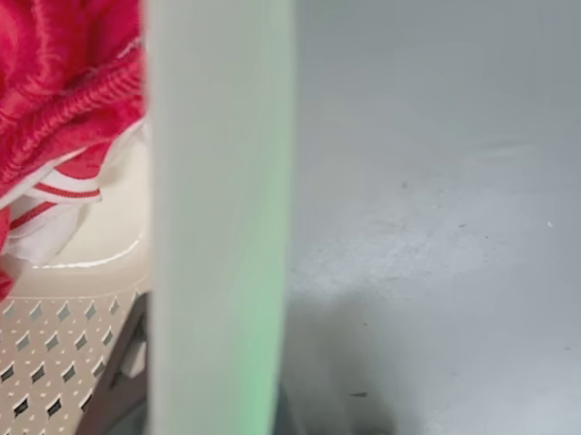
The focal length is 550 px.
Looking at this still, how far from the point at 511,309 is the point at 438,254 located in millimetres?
68

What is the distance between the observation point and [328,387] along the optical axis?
17.80 inches

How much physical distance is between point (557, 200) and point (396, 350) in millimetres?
147

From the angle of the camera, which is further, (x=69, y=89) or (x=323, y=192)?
(x=323, y=192)

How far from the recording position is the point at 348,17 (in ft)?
1.063

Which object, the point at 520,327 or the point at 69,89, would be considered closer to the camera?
the point at 69,89

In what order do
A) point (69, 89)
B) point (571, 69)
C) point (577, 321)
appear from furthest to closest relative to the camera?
point (577, 321) → point (571, 69) → point (69, 89)

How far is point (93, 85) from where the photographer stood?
0.159 metres

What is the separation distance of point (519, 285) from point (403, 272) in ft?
0.243

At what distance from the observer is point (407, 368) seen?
43.7 centimetres

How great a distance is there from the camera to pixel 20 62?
0.153 metres

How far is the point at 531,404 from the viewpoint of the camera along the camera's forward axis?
0.446m

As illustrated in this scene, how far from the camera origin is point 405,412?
0.459 metres

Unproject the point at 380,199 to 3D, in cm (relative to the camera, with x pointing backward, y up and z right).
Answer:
(-37.4, 1.1, 5.5)

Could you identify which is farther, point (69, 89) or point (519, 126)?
point (519, 126)

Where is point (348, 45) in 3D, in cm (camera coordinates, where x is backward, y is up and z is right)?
(-33.1, 9.6, 3.0)

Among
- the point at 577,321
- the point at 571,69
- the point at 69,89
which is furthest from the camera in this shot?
the point at 577,321

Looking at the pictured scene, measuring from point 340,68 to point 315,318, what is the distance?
18.1cm

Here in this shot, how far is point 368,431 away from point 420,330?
114mm

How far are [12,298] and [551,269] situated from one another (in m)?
0.332

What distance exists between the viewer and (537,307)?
0.405 metres

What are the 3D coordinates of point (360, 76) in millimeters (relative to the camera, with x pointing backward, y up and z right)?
(-338, 80, 38)

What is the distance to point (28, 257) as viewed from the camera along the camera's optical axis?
0.714ft
